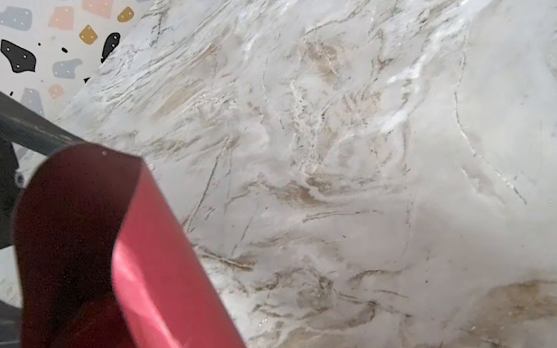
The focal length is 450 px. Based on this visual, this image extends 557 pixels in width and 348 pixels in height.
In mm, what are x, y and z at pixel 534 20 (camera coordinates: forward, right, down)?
(304, 176, -98)

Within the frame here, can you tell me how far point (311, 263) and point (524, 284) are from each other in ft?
0.419

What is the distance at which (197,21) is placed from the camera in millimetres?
587

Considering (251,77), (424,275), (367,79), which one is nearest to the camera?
(424,275)

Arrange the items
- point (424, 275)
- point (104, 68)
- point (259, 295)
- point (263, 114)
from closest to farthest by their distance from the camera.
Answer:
point (424, 275) < point (259, 295) < point (263, 114) < point (104, 68)

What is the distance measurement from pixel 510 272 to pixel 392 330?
0.067 meters

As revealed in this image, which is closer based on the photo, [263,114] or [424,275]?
[424,275]

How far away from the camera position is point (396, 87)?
1.108ft

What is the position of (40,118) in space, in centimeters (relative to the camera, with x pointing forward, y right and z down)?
(19.8, -9.1, -1.9)

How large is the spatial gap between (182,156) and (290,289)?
0.196 meters

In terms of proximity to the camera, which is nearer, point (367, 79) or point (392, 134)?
point (392, 134)

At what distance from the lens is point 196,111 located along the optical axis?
46.8cm

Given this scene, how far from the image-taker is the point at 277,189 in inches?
13.41

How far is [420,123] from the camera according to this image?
0.998 ft

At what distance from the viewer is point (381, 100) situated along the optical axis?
33.7 cm

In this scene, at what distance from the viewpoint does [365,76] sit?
36.4cm

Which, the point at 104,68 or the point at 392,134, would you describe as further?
the point at 104,68

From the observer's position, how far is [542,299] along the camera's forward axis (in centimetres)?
19.6

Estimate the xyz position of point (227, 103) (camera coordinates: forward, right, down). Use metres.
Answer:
(0.444, -0.044, -0.058)

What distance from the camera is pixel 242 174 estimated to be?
373mm

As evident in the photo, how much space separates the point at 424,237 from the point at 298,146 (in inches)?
5.41

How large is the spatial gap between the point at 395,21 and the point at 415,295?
235 mm

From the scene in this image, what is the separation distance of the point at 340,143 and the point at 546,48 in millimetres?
148
